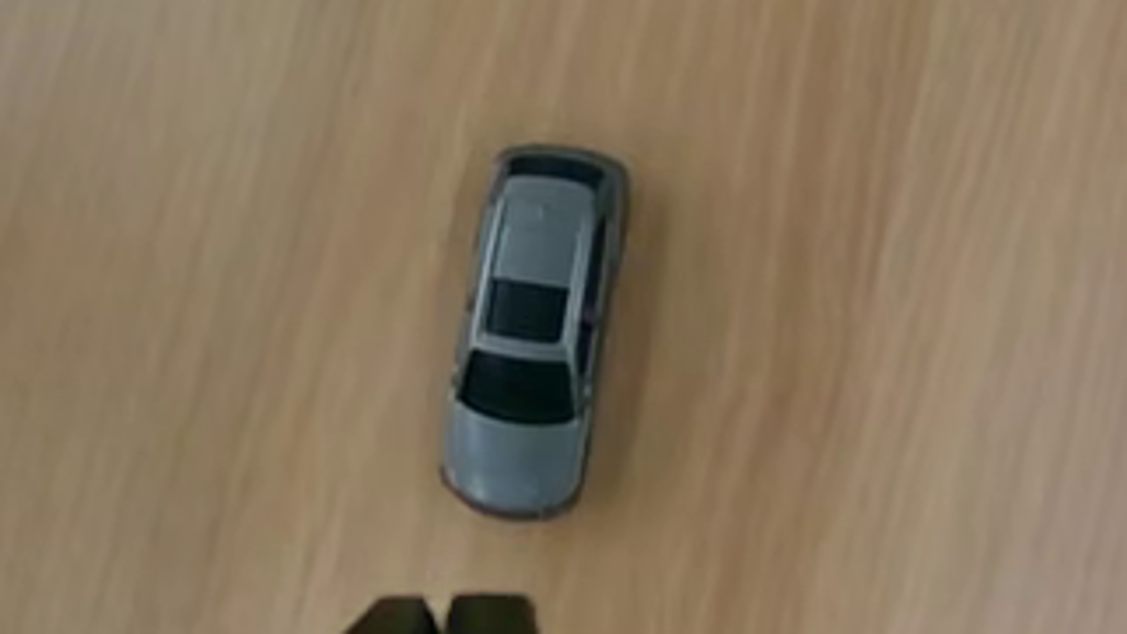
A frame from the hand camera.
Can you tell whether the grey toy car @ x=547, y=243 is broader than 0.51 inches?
yes

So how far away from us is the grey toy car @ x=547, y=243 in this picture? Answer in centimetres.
The distance between the lens and the grey toy car @ x=547, y=243 is 24 centimetres.

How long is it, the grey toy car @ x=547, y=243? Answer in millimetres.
At full length, the grey toy car @ x=547, y=243 measures close to 68 millimetres.

